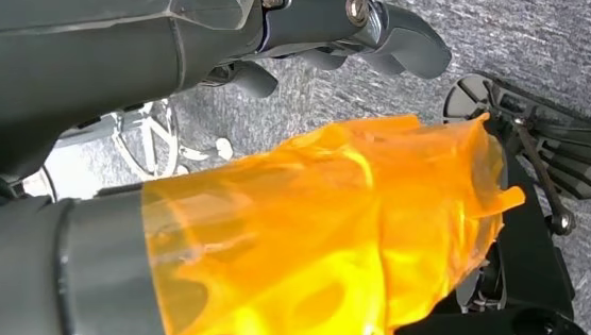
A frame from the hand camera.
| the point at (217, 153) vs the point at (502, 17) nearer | The point at (502, 17) |
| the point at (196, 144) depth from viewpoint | 111 cm |
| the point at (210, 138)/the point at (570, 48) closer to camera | The point at (570, 48) |
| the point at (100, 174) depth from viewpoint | 145 cm |
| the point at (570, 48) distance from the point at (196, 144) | 82 cm |
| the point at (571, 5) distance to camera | 50 cm |
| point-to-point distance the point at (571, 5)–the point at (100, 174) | 134 cm |
